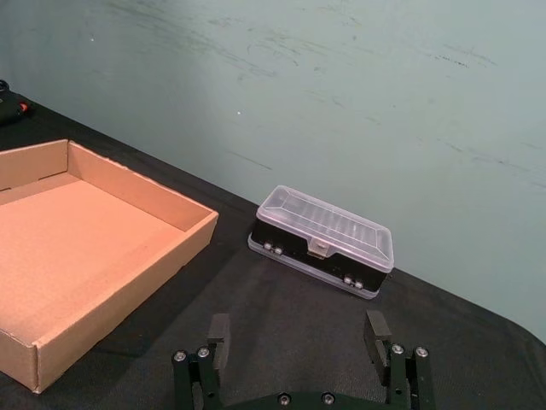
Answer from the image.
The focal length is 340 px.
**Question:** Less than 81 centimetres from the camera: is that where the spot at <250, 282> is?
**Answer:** Yes

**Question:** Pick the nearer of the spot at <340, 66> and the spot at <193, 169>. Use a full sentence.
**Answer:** Of the spot at <340, 66> and the spot at <193, 169>, the one in front from the camera's view is the spot at <340, 66>.

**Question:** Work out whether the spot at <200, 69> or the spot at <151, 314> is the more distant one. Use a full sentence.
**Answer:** Comparing the spot at <200, 69> with the spot at <151, 314>, the object at greater depth is the spot at <200, 69>.

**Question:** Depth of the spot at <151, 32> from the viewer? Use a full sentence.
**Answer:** In camera coordinates, the spot at <151, 32> has a depth of 72.8 centimetres.

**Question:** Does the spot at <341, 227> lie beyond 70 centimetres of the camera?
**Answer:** No

